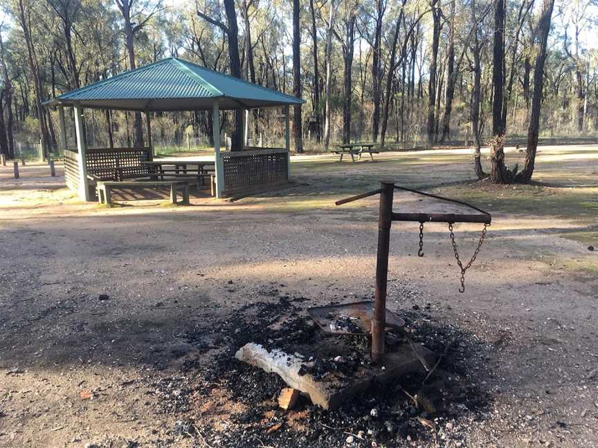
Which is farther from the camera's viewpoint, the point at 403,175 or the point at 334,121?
the point at 334,121

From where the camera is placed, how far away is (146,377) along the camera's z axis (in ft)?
9.78

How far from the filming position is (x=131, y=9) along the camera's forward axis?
34.7 metres

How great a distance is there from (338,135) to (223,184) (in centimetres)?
3171

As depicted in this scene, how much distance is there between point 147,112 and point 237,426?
14918 millimetres

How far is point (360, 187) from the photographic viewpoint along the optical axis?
12.7 meters

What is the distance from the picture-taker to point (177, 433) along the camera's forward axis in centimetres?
244

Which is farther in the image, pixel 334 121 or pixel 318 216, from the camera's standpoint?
pixel 334 121

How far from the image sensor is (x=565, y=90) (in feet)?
187

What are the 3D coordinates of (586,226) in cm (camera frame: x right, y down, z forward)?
(451, 4, 730)

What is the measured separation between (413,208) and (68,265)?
6.46 meters

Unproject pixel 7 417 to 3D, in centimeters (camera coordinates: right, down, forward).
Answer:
(-160, 107, 255)

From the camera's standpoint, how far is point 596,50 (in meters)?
48.6

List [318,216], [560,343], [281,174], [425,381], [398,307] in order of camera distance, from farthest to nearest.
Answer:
[281,174] → [318,216] → [398,307] → [560,343] → [425,381]

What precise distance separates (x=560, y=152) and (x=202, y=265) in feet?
77.7

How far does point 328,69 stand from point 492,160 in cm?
2220

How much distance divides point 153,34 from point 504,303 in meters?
49.6

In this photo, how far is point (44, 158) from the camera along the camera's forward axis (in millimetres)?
28297

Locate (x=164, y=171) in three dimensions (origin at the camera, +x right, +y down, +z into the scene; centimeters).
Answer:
(-440, -173, 1522)

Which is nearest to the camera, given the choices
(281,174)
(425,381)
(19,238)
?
(425,381)

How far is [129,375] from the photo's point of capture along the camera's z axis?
9.87ft

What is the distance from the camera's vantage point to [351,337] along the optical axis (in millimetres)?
3211

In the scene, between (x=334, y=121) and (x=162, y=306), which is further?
(x=334, y=121)
